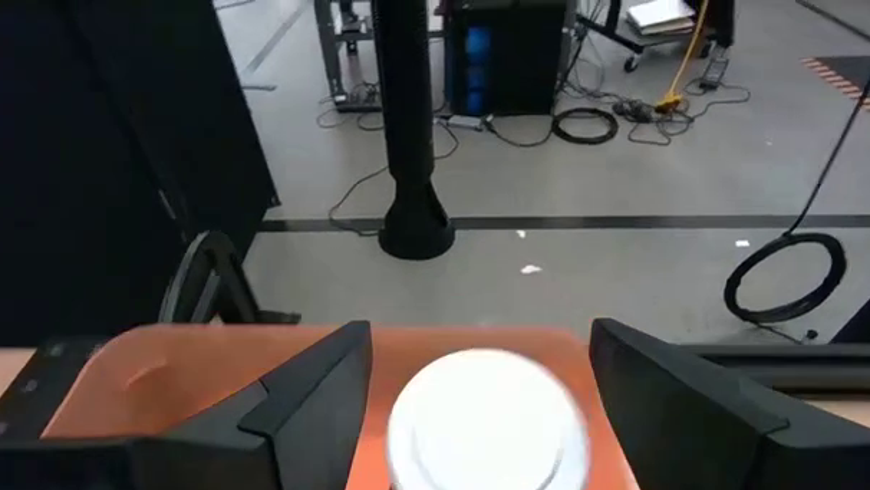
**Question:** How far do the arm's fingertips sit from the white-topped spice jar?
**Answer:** ~19mm

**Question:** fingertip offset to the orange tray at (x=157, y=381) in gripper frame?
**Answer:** left 120mm, down 52mm, forward 60mm

